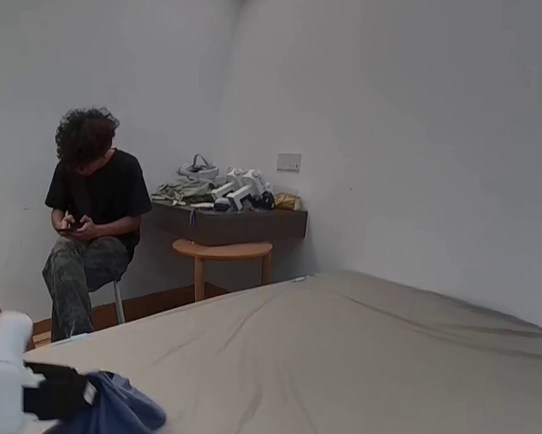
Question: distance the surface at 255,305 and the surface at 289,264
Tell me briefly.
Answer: Around 83.5 centimeters, point to point.

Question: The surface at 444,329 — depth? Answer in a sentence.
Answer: The depth is 95.5 centimeters.

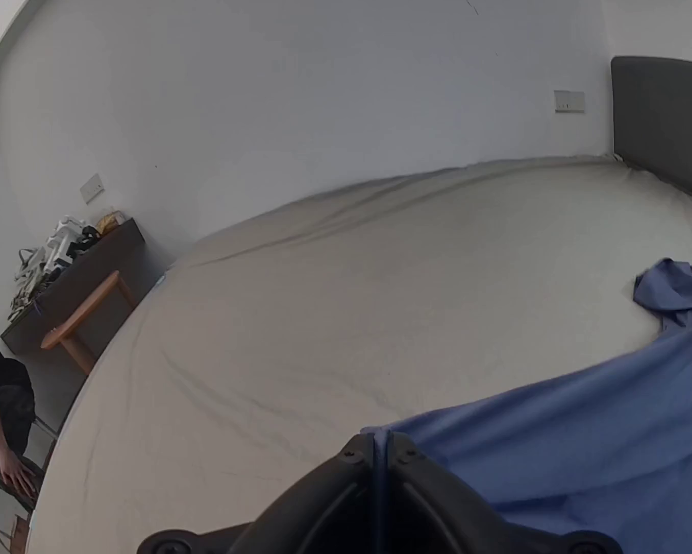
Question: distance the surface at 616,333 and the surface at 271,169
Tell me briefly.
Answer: Around 115.6 centimeters, point to point.

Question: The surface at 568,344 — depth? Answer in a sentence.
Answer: The depth is 28.7 centimeters.

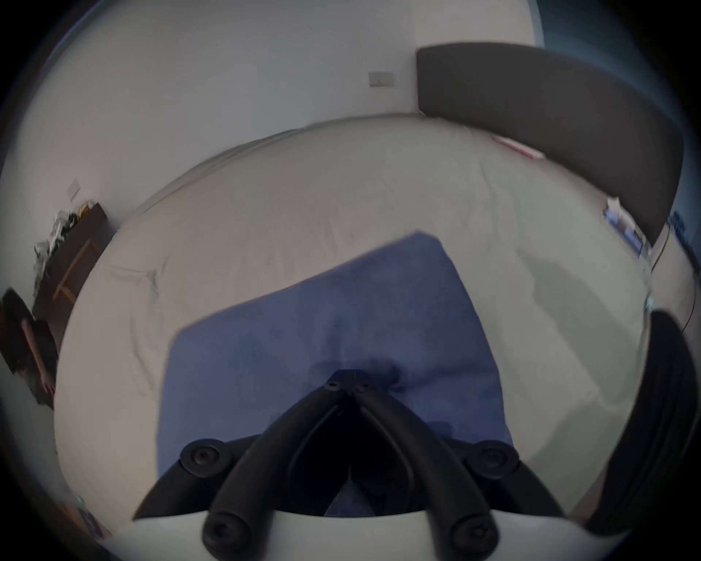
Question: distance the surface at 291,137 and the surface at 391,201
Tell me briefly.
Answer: Around 72.4 centimeters, point to point.

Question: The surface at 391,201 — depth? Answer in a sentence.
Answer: The depth is 27.3 centimeters.

